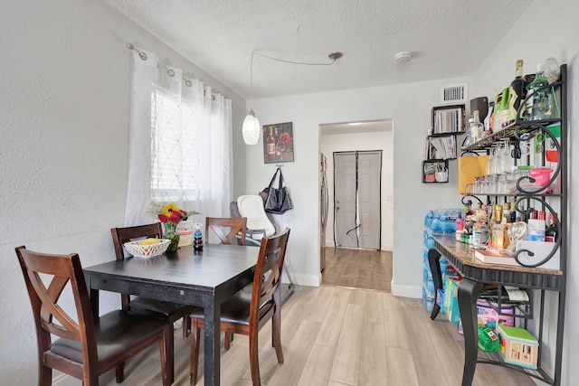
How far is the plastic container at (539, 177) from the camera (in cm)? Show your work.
Endpoints: (529, 172), (552, 172)
Physical size ≈ 11.9 cm
Size in the image = 552 − 529 = 23 px
Focal length ≈ 260 px
Distance from the camera = focal length × physical size ÷ size in the image = 260 × 11.9 ÷ 23 = 134.5 cm
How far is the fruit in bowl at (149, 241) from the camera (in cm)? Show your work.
Endpoints: (138, 243), (160, 239)
Physical size ≈ 15.0 cm
Size in the image = √((160 − 138)² + (243 − 239)²) = 22 px
Distance from the camera = focal length × physical size ÷ size in the image = 260 × 15.0 ÷ 22 = 177.3 cm
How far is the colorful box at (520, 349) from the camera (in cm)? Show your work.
Endpoints: (498, 325), (536, 369)
Physical size ≈ 34.6 cm
Size in the image = √((536 − 498)² + (369 − 325)²) = 58 px
Distance from the camera = focal length × physical size ÷ size in the image = 260 × 34.6 ÷ 58 = 155.1 cm
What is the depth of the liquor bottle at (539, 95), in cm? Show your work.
Endpoints: (541, 63), (538, 120)
Physical size ≈ 29.7 cm
Size in the image = √((541 − 538)² + (120 − 63)²) = 57 px
Distance from the camera = focal length × physical size ÷ size in the image = 260 × 29.7 ÷ 57 = 135.5 cm
